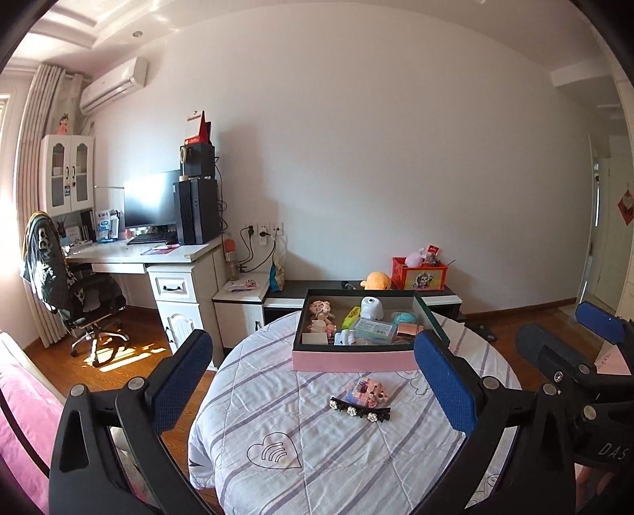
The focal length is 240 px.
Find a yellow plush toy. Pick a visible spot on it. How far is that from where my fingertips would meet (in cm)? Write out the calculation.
Where the fingertips would meet: pixel (310, 324), depth: about 13.1 cm
Yellow plush toy: pixel (377, 279), depth: about 135.5 cm
Ahead = object depth - fingertip depth = 135.5 - 13.1 = 122.4 cm
Right of the fingertips: about 37.9 cm
Down from the fingertips: about 7.6 cm
Total distance = sqrt(ahead^2 + right^2 + down^2) = sqrt(122.4^2 + 37.9^2 + 7.6^2) = 128.4 cm
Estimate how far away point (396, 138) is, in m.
1.40
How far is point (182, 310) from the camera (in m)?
1.16
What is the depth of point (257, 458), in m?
0.22
